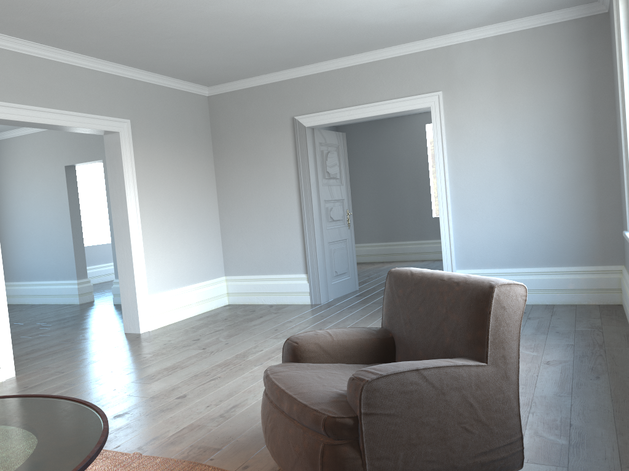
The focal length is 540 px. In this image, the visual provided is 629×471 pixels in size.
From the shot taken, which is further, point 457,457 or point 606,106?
point 606,106

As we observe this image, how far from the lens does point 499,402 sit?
204cm

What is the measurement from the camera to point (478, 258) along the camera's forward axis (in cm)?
556

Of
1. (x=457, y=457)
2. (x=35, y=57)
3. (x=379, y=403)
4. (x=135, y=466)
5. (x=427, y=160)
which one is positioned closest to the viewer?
(x=379, y=403)

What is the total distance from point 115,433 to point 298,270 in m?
3.69

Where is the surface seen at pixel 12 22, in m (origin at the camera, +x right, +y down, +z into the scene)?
(-2.29, -1.59, 4.14)

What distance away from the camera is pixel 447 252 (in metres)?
5.67

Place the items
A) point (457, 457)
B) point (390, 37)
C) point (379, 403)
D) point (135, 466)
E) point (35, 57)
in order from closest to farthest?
point (379, 403) < point (457, 457) < point (135, 466) < point (35, 57) < point (390, 37)

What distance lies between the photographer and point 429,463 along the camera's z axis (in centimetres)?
193

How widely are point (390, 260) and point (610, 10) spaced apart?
6130mm

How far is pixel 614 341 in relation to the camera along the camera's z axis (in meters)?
3.86

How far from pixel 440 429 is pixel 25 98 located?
4.34m

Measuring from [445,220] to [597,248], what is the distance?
1432 mm

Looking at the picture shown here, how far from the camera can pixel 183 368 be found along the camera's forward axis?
4.14 metres

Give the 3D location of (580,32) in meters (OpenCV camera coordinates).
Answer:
(2.44, -1.83, 5.00)

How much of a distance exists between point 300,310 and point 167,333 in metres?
1.47

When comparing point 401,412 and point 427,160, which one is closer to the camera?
point 401,412

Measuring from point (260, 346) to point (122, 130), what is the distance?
2668 millimetres

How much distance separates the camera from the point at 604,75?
4940 millimetres

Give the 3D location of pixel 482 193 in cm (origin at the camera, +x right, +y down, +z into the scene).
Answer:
(169, -39, 549)

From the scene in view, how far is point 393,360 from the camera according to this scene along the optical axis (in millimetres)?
2593

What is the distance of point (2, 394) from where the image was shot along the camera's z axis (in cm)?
389

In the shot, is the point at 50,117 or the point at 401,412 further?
the point at 50,117
